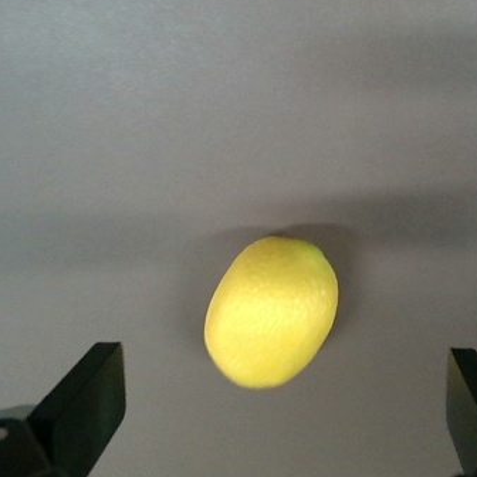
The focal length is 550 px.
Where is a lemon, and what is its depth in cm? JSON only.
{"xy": [270, 315], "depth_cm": 26.6}
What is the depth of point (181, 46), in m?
0.289
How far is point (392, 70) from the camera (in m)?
0.294
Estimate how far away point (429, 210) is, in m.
0.311
